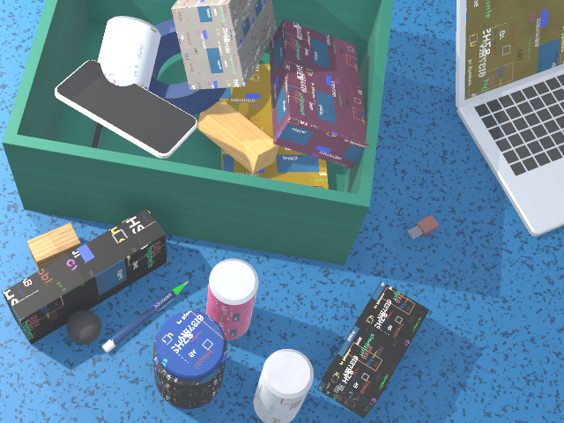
Find the distance between the can seen at (232, 296) and the camera. Reply in plain English.
Maybe 40.2 in.
Check which of the point at (174, 56) and the block seen at (53, 245) is farther from the camera. Reply in plain English.
The point at (174, 56), by depth.
Which is farther away in this picture, the point at (375, 316) or the point at (427, 13)? Reply in plain English.
It's the point at (427, 13).
From the camera, how far is the point at (212, 136)? Reply in plain English.
48.0 in from the camera.
What's the distance from my viewpoint to the box seen at (222, 40)? Reply in plain English.
Looks like 40.6 in.
